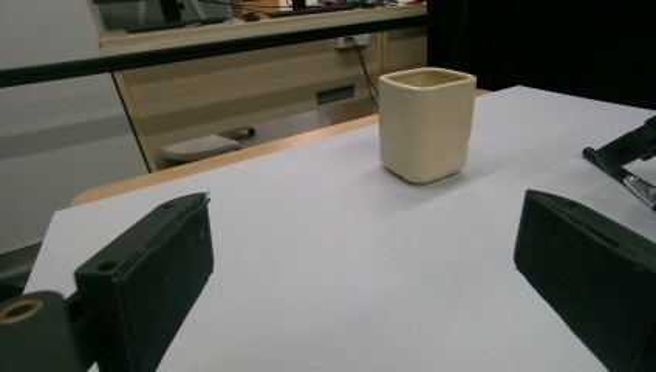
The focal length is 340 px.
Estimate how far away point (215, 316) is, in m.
0.237
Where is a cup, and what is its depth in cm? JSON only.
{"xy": [427, 123], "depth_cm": 33.0}
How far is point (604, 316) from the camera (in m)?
0.068
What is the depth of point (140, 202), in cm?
38.7
